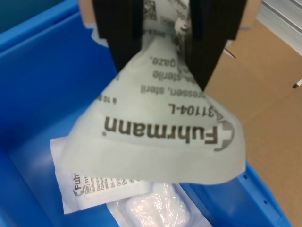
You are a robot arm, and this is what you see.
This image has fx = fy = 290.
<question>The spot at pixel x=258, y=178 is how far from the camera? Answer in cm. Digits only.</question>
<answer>19</answer>
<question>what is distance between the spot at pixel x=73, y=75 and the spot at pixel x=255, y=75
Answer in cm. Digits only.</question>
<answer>24</answer>
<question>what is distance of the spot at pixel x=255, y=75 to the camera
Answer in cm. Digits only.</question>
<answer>38</answer>
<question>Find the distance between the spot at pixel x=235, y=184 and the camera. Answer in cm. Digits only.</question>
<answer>20</answer>
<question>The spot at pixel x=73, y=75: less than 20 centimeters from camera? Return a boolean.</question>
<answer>false</answer>
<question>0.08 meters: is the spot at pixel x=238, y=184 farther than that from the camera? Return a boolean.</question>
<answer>true</answer>
